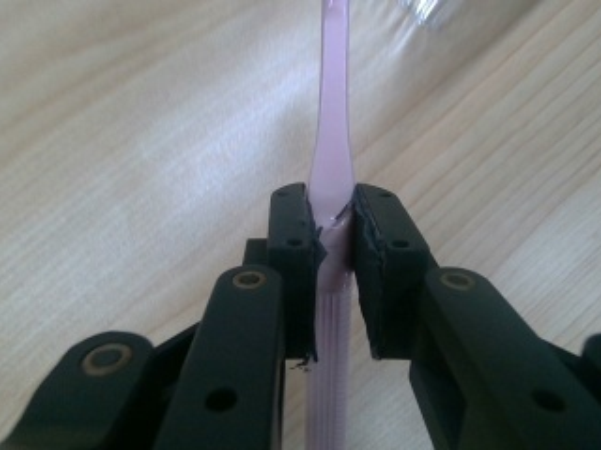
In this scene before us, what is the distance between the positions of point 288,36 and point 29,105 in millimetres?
107

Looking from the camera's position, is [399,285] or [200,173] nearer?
[399,285]

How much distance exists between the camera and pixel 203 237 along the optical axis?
0.541 feet

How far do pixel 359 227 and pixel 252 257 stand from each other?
2.7cm

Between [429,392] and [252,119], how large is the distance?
0.418 feet

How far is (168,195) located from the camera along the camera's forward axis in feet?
0.539

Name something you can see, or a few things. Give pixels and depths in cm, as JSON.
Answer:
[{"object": "wooden table", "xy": [77, 141], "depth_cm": 16.2}, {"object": "pink toothbrush", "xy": [333, 158], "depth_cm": 10.1}]

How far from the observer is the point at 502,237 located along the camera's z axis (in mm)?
177

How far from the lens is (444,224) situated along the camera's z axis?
175mm

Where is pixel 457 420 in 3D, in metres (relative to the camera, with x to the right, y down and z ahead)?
(0.026, 0.033, 0.068)

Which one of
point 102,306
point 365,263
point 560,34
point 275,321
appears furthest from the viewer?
point 560,34

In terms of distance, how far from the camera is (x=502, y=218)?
6.98 inches

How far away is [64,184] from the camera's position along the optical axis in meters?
0.161

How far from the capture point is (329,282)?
0.102 m

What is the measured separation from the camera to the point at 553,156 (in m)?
0.181

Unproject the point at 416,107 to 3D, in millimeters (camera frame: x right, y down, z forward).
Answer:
(50, -51, 175)

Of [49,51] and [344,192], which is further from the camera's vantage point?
[49,51]

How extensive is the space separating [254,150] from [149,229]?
0.053 meters
